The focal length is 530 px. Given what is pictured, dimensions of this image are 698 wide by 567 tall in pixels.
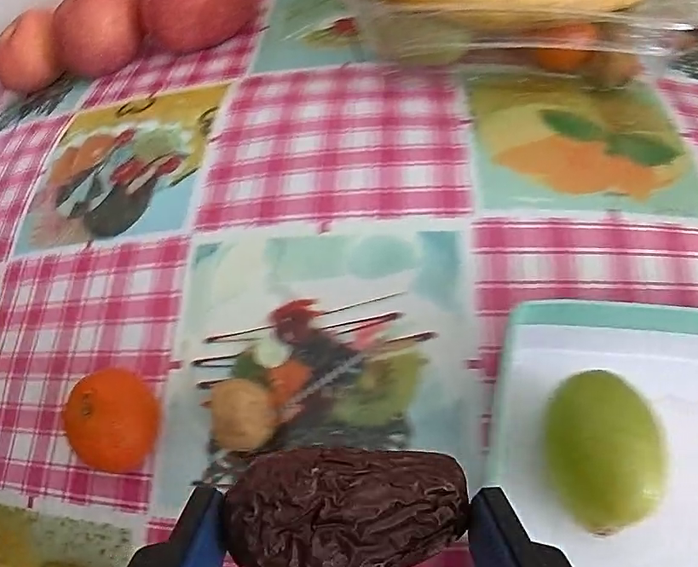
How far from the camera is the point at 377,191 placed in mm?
222

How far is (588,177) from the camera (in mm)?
211

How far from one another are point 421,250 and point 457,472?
11.4cm

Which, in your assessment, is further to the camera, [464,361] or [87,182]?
[87,182]

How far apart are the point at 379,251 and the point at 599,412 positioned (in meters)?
0.11

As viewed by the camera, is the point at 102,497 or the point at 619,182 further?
the point at 619,182

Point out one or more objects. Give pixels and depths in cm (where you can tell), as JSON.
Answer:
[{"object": "wrinkled dark brown fruit", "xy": [347, 521], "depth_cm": 9.4}, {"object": "tan round fruit", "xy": [242, 416], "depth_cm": 16.6}, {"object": "clear plastic box", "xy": [517, 35]}]

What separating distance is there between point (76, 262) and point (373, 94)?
173mm

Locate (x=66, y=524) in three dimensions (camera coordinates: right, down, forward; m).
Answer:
(-0.114, 0.093, 0.171)

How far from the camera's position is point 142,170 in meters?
0.26

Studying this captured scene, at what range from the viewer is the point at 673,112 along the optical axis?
0.23 m

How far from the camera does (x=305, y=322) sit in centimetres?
20.1

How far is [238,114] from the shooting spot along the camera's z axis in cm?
26.8

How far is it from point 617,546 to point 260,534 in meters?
0.12

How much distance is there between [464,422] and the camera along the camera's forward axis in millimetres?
172

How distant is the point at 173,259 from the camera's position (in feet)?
0.74

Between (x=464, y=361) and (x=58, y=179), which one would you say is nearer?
(x=464, y=361)

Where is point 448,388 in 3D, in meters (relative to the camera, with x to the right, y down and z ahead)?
(0.035, 0.037, 0.180)
